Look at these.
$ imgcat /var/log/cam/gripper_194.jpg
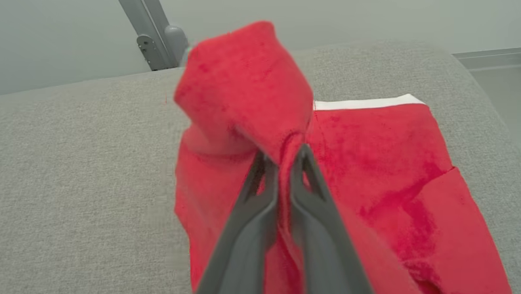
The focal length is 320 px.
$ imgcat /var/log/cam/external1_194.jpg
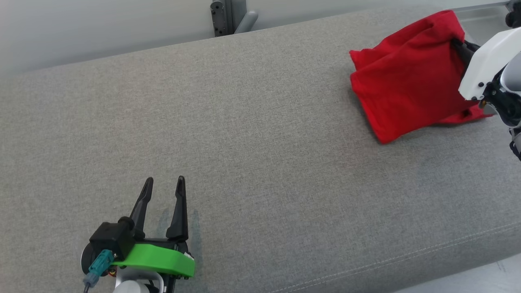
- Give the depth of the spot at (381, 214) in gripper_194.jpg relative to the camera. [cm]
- 26.2 centimeters.
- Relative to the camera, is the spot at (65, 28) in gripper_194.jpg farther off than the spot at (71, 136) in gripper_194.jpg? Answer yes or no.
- Yes.
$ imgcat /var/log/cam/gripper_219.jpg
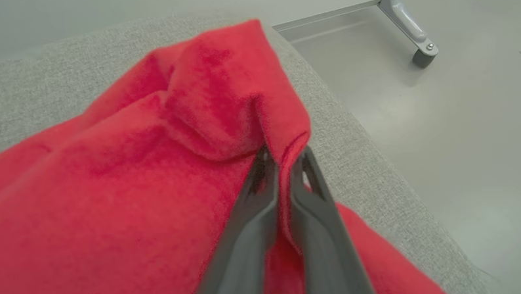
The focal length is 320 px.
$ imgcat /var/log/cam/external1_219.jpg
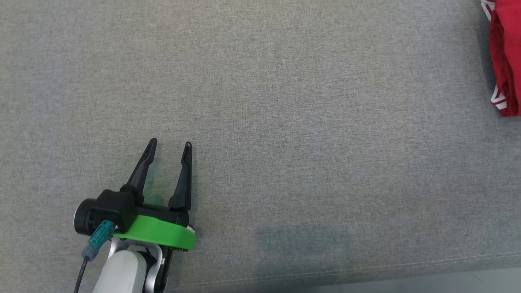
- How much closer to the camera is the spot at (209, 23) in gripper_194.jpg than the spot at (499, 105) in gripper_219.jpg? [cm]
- 13.6 centimeters.
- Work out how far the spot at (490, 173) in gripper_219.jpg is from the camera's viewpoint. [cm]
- 66.3 centimeters.
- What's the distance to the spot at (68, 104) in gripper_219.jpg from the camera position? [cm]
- 22.0 centimeters.
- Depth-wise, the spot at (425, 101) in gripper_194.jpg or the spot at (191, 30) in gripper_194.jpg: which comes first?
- The spot at (425, 101) in gripper_194.jpg.
